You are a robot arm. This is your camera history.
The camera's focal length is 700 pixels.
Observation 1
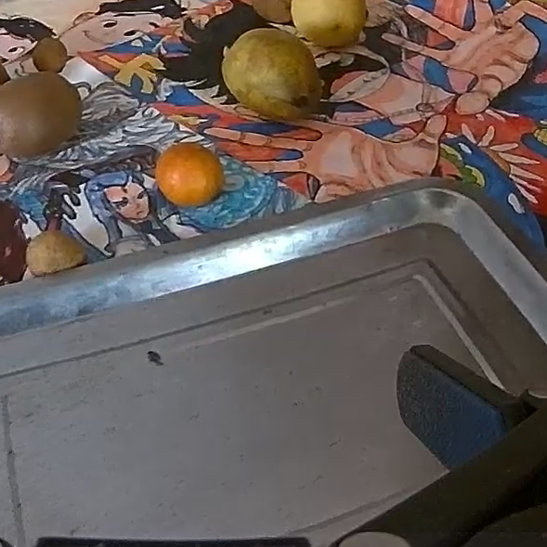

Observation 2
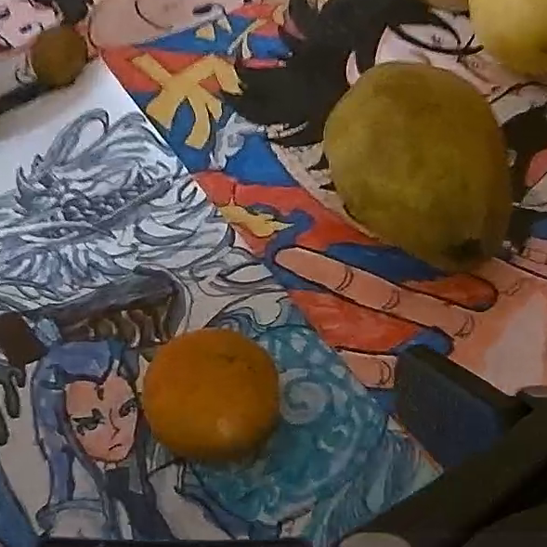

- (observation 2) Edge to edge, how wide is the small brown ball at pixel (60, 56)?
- 28 mm
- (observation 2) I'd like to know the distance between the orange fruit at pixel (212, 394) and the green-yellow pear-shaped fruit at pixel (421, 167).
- approx 82 mm
